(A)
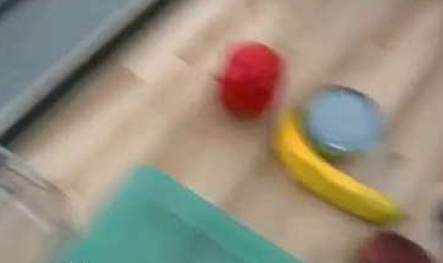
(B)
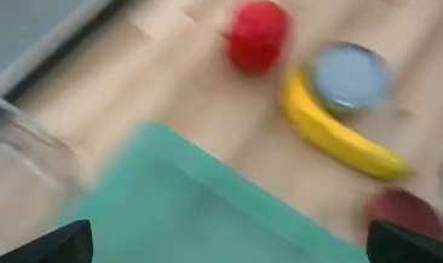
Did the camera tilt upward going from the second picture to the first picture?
yes
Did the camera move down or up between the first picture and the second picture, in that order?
down
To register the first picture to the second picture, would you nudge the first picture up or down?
up
